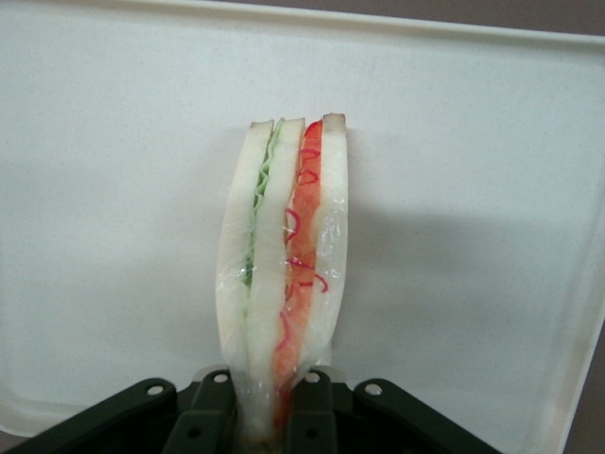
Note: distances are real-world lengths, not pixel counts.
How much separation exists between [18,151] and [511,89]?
10.67 inches

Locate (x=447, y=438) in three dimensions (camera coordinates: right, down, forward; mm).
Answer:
(35, 51, 90)

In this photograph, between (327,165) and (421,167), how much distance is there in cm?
7.7

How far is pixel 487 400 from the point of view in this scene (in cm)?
22.9

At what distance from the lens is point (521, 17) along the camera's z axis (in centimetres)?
18.0

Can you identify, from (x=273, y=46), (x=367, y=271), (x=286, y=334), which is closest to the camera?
(x=286, y=334)

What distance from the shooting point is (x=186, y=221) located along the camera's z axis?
0.21 metres

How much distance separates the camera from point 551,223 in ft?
0.66

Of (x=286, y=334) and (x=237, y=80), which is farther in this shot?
(x=237, y=80)

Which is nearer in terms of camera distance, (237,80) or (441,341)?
(237,80)

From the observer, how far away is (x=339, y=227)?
131mm

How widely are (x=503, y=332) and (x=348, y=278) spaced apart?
0.10 metres

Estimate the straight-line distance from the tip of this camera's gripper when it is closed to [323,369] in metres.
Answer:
0.04

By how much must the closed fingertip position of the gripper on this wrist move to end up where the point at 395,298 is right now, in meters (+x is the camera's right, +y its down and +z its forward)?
(0.065, -0.013, 0.053)

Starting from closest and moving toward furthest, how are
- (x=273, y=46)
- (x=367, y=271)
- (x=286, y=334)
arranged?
(x=286, y=334) < (x=273, y=46) < (x=367, y=271)

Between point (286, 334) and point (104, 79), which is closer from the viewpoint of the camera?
point (286, 334)

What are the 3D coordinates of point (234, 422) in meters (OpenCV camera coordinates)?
(-0.021, 0.056, 0.108)

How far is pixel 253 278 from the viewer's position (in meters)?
0.12

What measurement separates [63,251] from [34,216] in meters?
0.03

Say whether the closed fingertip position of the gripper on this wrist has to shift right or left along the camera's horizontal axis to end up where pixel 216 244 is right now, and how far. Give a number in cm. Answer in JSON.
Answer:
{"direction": "left", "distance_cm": 3.9}

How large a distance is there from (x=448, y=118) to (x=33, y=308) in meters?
0.27

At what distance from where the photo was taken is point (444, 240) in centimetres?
20.7

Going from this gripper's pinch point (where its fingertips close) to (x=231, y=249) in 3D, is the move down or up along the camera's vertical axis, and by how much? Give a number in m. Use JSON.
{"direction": "up", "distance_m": 0.046}

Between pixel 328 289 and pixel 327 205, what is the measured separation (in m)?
0.03

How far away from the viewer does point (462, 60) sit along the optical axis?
18.5 centimetres

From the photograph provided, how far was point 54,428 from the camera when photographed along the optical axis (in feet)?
0.30

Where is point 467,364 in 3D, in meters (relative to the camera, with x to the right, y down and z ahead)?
(0.100, 0.081, 0.224)
